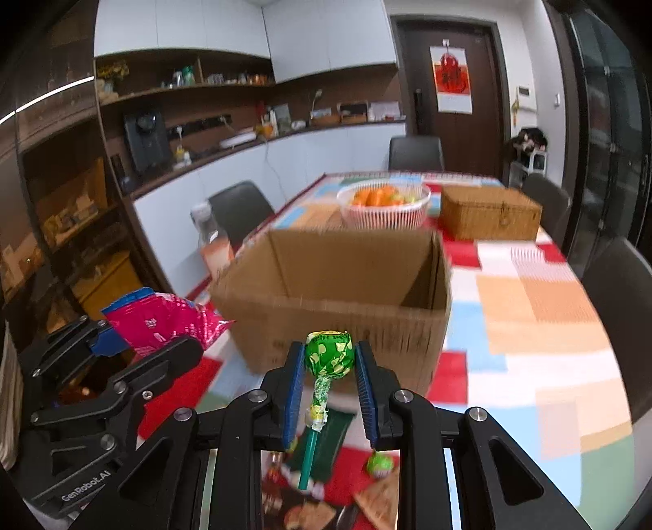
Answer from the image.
Of the open brown cardboard box at pixel column 338, row 294 and the green-wrapped lollipop at pixel column 328, row 354, the one in front from the camera's view is the green-wrapped lollipop.
Comparing how far the spot at pixel column 245, row 85 and the spot at pixel column 142, row 277 are from the camera, the farther is the spot at pixel column 245, row 85.
Of the spot at pixel column 400, row 99 and the spot at pixel column 199, row 145, the more remote from the camera is the spot at pixel column 400, row 99.
